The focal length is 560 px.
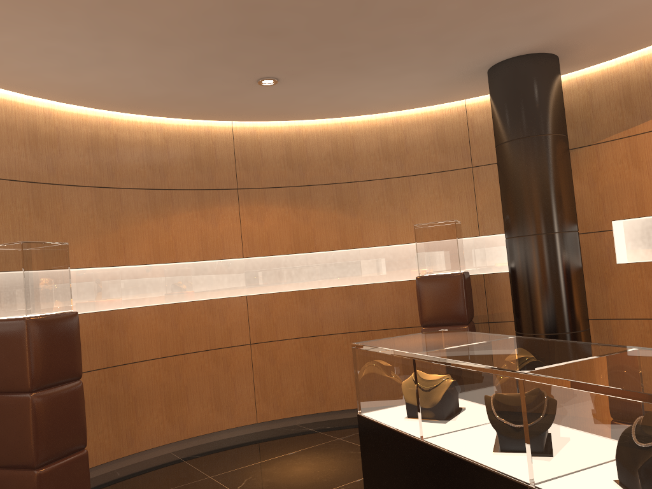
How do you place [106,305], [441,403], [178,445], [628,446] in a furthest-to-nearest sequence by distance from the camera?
[178,445]
[106,305]
[441,403]
[628,446]

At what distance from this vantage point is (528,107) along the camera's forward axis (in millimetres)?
4797

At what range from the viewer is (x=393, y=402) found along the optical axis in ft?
8.69

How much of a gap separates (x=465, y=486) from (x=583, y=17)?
11.7ft

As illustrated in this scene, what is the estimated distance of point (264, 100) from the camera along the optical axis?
541cm

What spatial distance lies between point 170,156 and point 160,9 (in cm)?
243

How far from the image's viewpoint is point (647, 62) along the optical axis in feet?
16.4

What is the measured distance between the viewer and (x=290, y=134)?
20.6 feet

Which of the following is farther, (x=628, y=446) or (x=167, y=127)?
(x=167, y=127)

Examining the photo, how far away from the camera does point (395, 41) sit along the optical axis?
14.1 feet

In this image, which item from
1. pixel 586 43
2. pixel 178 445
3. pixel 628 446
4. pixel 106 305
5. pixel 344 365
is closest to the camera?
pixel 628 446

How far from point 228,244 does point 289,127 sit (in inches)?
58.6

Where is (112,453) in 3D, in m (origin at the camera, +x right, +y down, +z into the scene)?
(-1.93, 1.88, 5.09)

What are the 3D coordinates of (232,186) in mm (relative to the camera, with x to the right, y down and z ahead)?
(-1001, -618, 6059)

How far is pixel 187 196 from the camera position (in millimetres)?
5823

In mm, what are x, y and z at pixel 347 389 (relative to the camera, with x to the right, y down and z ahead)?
(241, 1596, 6195)

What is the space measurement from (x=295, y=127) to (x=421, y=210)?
168 cm

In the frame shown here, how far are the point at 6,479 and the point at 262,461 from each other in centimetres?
205

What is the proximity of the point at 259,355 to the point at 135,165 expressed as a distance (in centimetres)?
233

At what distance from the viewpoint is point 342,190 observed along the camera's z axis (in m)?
6.32

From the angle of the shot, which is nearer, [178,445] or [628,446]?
[628,446]

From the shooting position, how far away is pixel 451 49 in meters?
4.55

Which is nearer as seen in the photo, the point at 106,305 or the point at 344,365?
the point at 106,305
